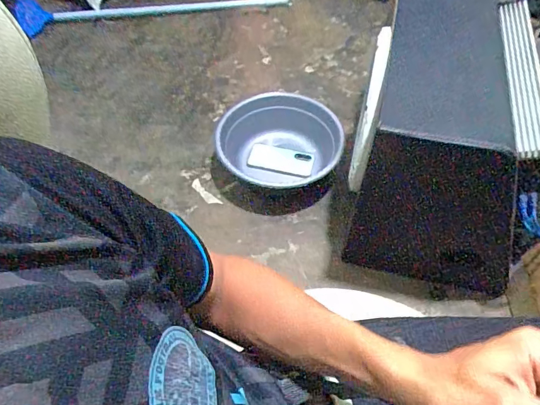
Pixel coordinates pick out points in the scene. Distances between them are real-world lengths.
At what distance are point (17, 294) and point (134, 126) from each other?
1103 millimetres

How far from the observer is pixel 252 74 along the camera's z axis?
1323 mm

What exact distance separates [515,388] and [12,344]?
0.26 metres

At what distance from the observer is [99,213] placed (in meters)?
0.24

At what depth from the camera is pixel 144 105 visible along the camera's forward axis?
4.091ft

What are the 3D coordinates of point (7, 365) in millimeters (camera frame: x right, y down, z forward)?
(-113, 70, 170)

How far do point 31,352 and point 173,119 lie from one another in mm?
1076

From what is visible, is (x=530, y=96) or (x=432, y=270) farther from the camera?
(x=432, y=270)

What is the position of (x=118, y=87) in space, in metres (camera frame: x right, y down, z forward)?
(-0.489, -0.373, 1.280)

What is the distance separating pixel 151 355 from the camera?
0.23 m

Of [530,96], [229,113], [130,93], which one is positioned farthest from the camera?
[130,93]

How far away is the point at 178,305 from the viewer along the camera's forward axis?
274 millimetres

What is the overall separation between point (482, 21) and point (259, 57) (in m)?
0.84

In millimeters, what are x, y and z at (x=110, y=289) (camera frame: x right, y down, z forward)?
(-89, 49, 221)

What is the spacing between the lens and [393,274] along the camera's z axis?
2.716ft

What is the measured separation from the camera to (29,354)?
0.18 metres

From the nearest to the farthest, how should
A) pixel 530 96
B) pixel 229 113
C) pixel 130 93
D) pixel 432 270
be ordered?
pixel 530 96, pixel 432 270, pixel 229 113, pixel 130 93

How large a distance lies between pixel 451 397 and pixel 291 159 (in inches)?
33.33

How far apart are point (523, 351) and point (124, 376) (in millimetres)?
223

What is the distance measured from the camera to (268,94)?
3.410 ft

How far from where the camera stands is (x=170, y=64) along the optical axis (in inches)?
55.55

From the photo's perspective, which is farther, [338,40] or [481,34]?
[338,40]

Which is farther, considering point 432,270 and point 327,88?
point 327,88
